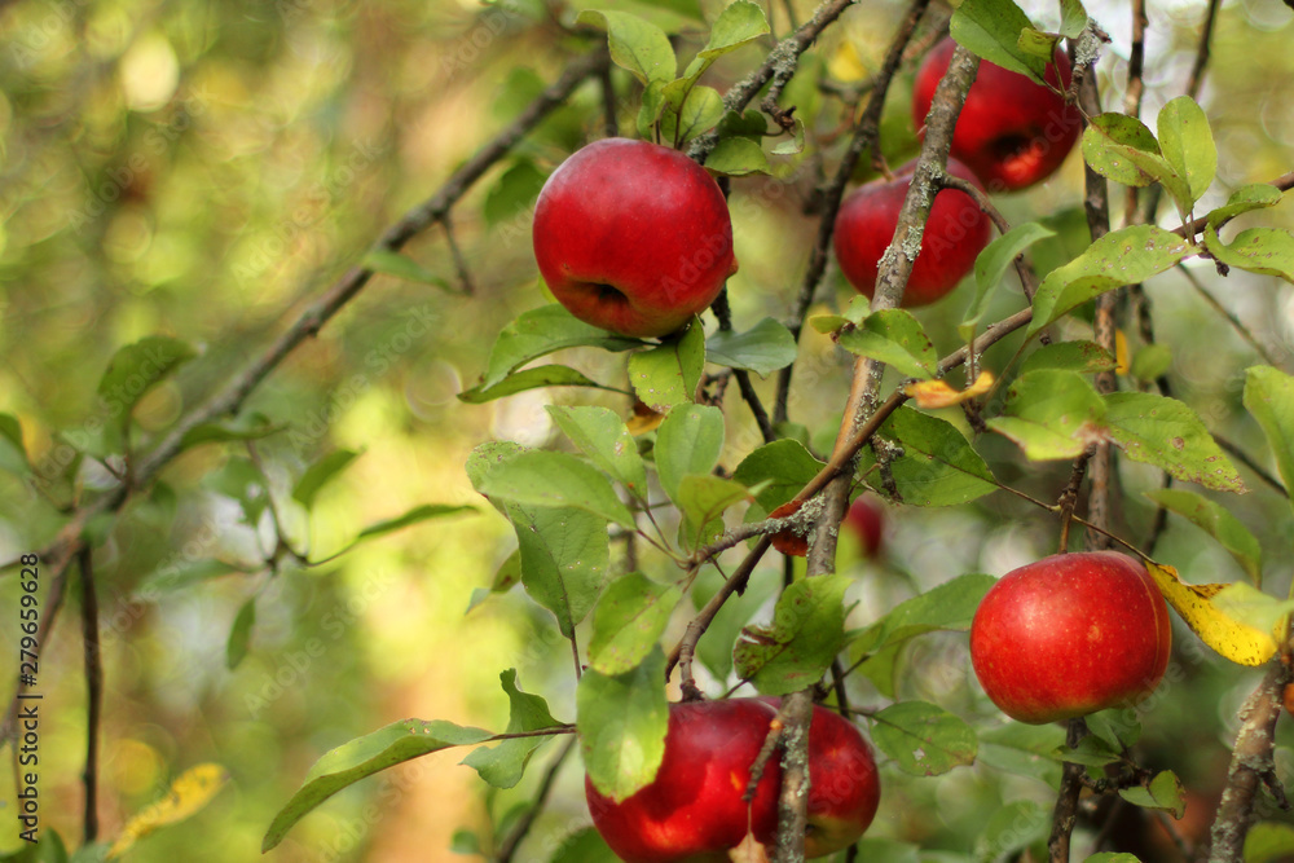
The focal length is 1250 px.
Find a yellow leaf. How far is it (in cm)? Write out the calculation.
Pixel: (1213, 619)
Opposite edges: (1145, 564), (1266, 660)
Apparent size = √((1266 - 1145)² + (660 - 564)²) = 154 px
Actual size ≈ 5.1 cm
Depth = focal length × actual size / apparent size = 1250 × 5.1 / 154 = 41.4 cm
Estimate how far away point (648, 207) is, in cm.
46.9
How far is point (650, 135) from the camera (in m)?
0.494
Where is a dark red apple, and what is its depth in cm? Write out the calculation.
Pixel: (634, 237)
Opposite edges: (549, 177), (717, 294)
Apparent size = √((717 - 549)² + (294 - 177)²) = 205 px
Actual size ≈ 7.8 cm
Depth = focal length × actual size / apparent size = 1250 × 7.8 / 205 = 47.6 cm
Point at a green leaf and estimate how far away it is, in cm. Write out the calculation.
Pixel: (366, 764)
Opposite edges: (260, 846), (480, 730)
Apparent size = √((480 - 260)² + (846 - 730)²) = 249 px
Actual size ≈ 8.1 cm
Depth = focal length × actual size / apparent size = 1250 × 8.1 / 249 = 40.7 cm
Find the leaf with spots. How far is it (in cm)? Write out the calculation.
Pixel: (1107, 269)
Opposite edges: (1034, 305), (1180, 237)
Apparent size = √((1180 - 1034)² + (305 - 237)²) = 161 px
Actual size ≈ 5.0 cm
Depth = focal length × actual size / apparent size = 1250 × 5.0 / 161 = 38.8 cm
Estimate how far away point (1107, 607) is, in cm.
42.5
